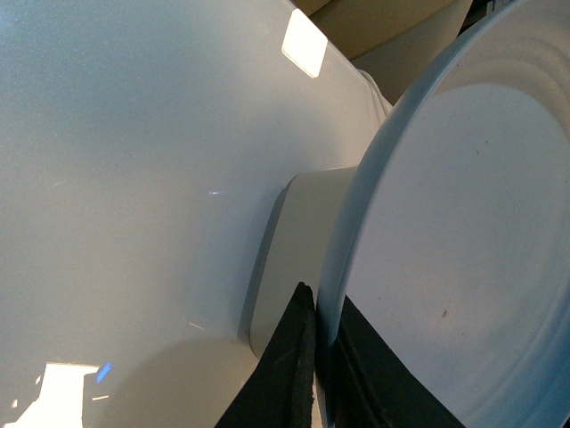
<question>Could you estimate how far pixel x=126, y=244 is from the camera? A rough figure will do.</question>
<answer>338 millimetres</answer>
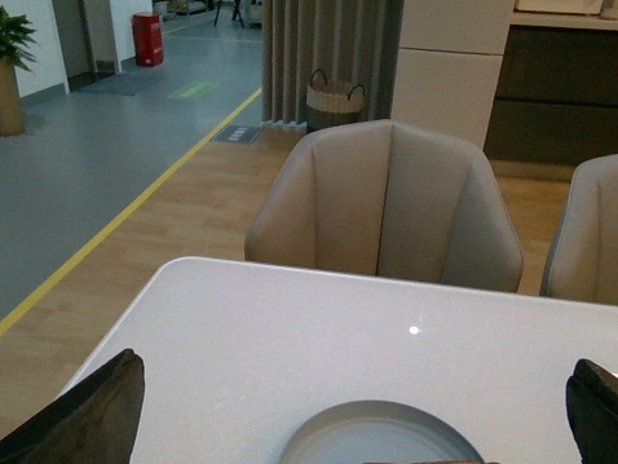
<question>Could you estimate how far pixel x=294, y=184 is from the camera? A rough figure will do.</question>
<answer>895 millimetres</answer>
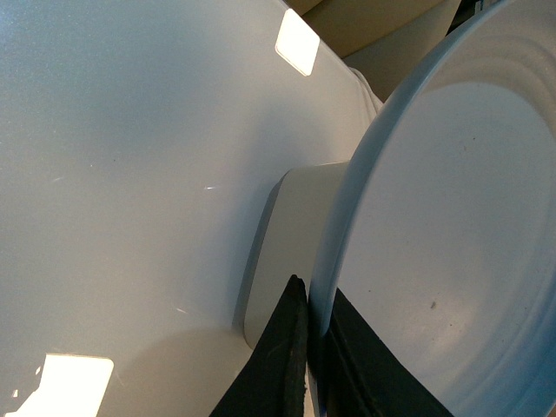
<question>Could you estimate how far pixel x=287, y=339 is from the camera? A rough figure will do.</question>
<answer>73 millimetres</answer>
